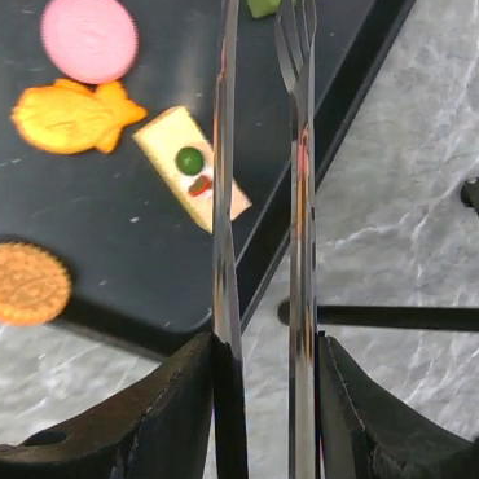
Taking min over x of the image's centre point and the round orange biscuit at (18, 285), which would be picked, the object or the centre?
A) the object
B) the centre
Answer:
A
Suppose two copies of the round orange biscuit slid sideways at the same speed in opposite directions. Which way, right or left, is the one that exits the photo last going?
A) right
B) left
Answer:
A
